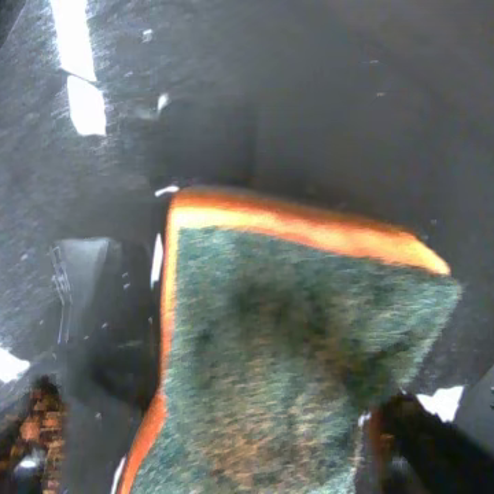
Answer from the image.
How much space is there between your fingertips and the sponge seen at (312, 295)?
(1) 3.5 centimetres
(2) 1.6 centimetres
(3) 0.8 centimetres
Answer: (1)
